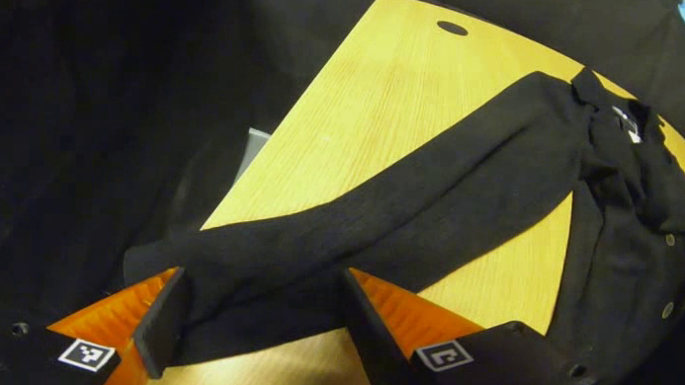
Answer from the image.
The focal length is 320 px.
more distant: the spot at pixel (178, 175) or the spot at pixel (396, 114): spot at pixel (178, 175)
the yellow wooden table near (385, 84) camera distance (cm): 26.5
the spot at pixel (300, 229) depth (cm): 15.7
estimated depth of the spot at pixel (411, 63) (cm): 30.3
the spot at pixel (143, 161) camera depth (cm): 47.7
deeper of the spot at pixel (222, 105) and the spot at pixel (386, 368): spot at pixel (222, 105)
